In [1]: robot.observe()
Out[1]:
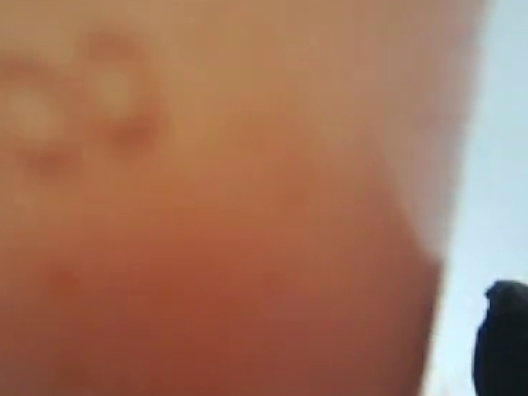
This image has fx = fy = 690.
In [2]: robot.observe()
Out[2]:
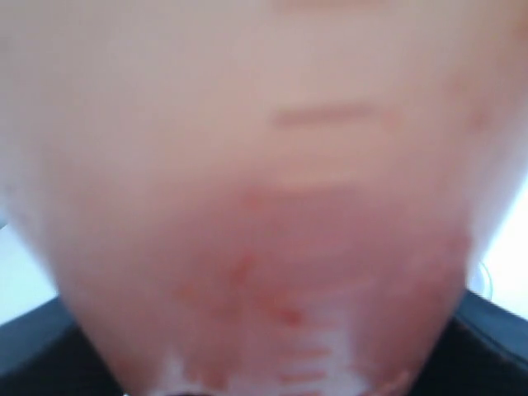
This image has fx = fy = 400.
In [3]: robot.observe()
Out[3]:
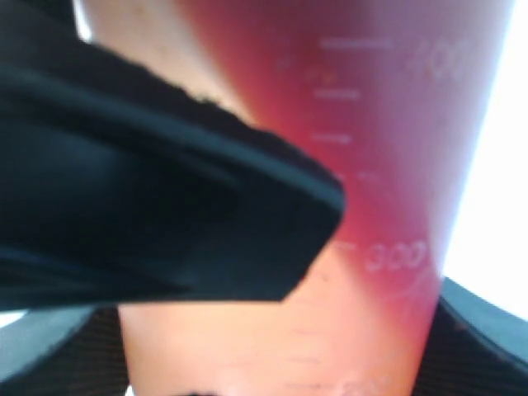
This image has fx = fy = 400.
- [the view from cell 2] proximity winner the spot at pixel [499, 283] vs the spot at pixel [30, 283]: the spot at pixel [499, 283]
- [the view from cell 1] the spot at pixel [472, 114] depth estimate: 0.238 metres
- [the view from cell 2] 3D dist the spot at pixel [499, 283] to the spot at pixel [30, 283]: 0.414 metres
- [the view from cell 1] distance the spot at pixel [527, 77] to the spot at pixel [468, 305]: 0.108 metres
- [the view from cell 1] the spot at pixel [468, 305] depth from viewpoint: 0.180 metres
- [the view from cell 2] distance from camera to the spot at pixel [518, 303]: 0.264 metres
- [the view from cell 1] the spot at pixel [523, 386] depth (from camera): 0.096 metres
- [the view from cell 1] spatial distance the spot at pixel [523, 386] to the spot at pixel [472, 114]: 0.155 metres
